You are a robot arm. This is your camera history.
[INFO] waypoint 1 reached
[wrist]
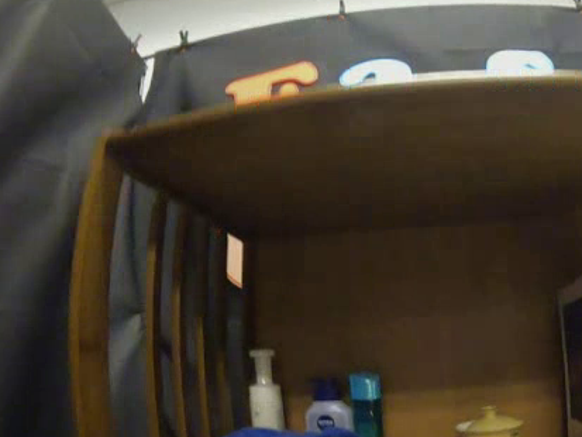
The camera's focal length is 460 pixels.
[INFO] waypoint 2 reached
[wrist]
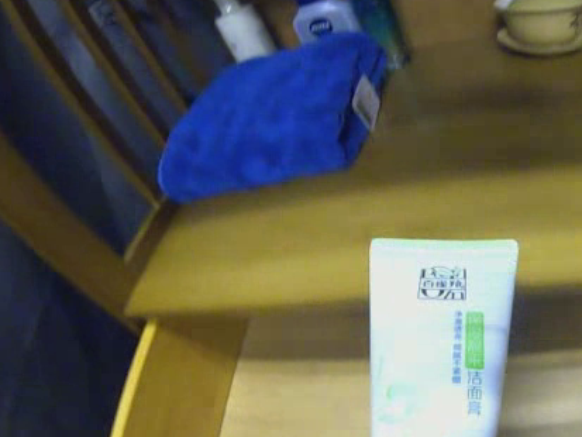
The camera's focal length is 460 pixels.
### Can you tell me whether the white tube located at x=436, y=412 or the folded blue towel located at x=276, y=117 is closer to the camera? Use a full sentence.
Comparing how far the white tube located at x=436, y=412 and the folded blue towel located at x=276, y=117 are from the camera, the nearer is the white tube.

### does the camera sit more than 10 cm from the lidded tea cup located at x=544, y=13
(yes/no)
yes

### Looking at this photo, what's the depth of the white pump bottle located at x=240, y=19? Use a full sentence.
Along the camera's viewing axis, the white pump bottle located at x=240, y=19 is 46.6 cm out.

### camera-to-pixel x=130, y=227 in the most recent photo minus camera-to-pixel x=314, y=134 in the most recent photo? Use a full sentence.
Measured from the camera, pixel x=130, y=227 in the most recent photo sits behind pixel x=314, y=134 in the most recent photo by 7.2 cm.

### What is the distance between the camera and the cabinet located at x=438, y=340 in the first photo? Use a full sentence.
The distance from the camera to the cabinet located at x=438, y=340 in the first photo is 60.6 cm.

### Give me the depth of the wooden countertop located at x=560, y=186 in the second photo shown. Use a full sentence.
The camera is separated from the wooden countertop located at x=560, y=186 in the second photo shown by 24.0 cm.

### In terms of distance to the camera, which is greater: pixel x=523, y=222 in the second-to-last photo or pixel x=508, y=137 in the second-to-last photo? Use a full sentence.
In terms of distance to the camera, between pixel x=523, y=222 in the second-to-last photo and pixel x=508, y=137 in the second-to-last photo the larger belongs to pixel x=523, y=222 in the second-to-last photo.

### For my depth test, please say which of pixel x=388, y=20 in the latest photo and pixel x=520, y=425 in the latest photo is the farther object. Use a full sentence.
Of pixel x=388, y=20 in the latest photo and pixel x=520, y=425 in the latest photo, the one farther from the camera is pixel x=388, y=20 in the latest photo.

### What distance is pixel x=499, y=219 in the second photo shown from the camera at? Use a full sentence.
The distance from the camera to pixel x=499, y=219 in the second photo shown is 24.2 cm.

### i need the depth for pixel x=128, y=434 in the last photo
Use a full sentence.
From where the picture was taken, pixel x=128, y=434 in the last photo is about 26.1 cm away.

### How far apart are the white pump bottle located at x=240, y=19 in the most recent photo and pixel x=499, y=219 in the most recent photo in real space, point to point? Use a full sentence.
The straight-line distance between the white pump bottle located at x=240, y=19 in the most recent photo and pixel x=499, y=219 in the most recent photo is 38.5 cm.

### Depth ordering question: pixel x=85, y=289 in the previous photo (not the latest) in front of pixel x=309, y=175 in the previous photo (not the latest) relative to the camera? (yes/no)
yes

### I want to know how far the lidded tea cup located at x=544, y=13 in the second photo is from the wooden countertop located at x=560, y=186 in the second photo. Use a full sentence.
The vector from the lidded tea cup located at x=544, y=13 in the second photo to the wooden countertop located at x=560, y=186 in the second photo has a length of 21.4 cm.

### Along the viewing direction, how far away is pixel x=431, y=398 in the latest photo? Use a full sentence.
The depth at pixel x=431, y=398 in the latest photo is 10.4 cm.

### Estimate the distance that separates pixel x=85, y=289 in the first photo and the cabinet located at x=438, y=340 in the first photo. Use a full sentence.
The Euclidean distance from pixel x=85, y=289 in the first photo to the cabinet located at x=438, y=340 in the first photo measures 47.4 cm.

